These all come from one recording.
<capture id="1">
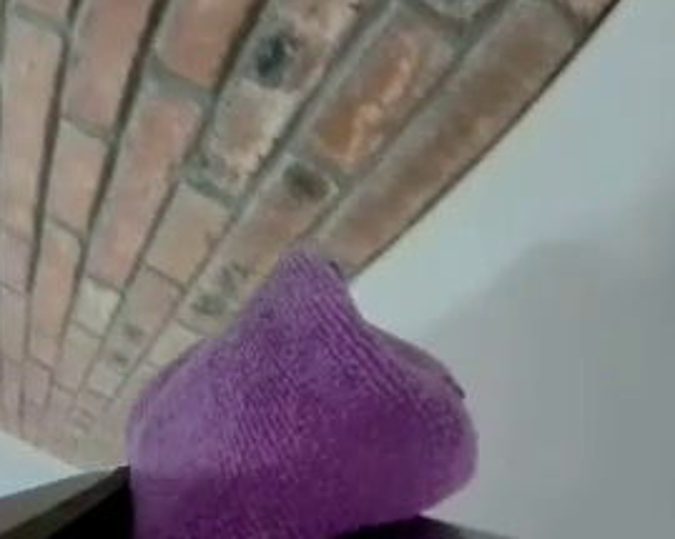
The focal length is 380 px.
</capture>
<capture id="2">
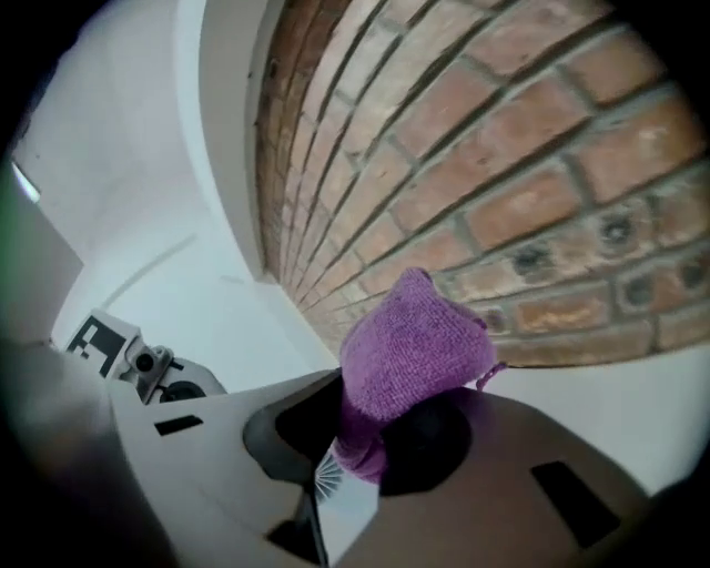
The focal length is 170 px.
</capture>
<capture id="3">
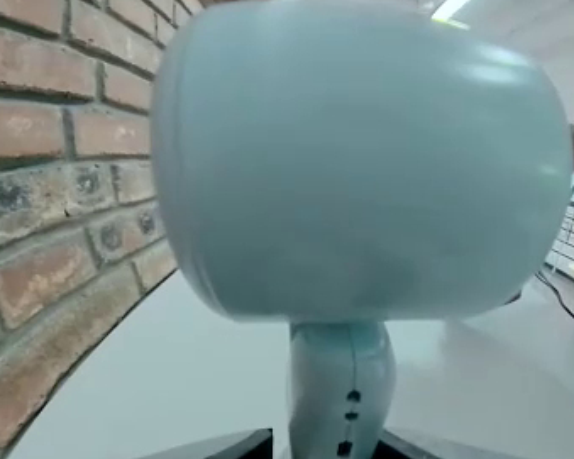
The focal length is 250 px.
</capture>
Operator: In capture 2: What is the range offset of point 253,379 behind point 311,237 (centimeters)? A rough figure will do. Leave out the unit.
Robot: 58
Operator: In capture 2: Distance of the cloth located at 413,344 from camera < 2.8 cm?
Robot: No.
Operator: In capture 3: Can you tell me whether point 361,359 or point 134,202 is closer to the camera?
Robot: point 361,359
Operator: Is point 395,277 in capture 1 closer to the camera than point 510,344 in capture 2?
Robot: No.
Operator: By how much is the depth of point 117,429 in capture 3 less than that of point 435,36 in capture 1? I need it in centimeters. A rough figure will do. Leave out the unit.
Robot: 10
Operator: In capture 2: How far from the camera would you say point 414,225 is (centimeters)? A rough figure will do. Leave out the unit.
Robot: 20
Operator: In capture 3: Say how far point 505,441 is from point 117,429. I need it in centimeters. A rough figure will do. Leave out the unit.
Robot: 29
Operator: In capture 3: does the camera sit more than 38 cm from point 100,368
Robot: No.
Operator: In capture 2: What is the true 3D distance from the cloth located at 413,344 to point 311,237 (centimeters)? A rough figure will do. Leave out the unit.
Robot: 42
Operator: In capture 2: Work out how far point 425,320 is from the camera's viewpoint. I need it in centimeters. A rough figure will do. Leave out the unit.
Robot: 7
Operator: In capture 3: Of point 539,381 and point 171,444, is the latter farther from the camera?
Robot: No.
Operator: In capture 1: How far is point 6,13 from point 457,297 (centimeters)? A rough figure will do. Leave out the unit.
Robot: 38
